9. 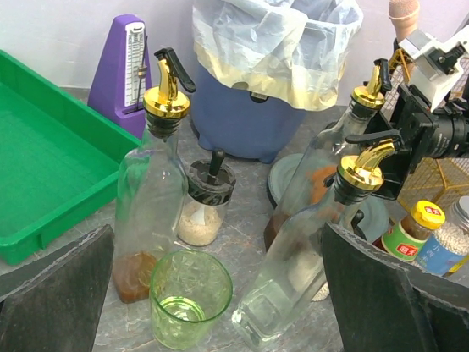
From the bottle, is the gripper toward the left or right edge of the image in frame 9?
right
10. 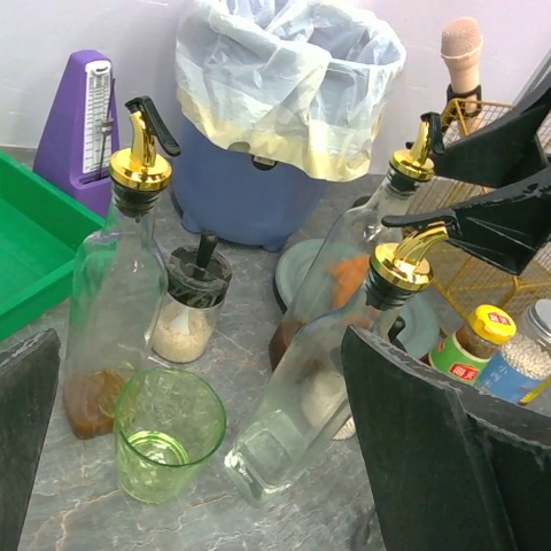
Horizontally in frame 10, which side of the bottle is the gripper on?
right
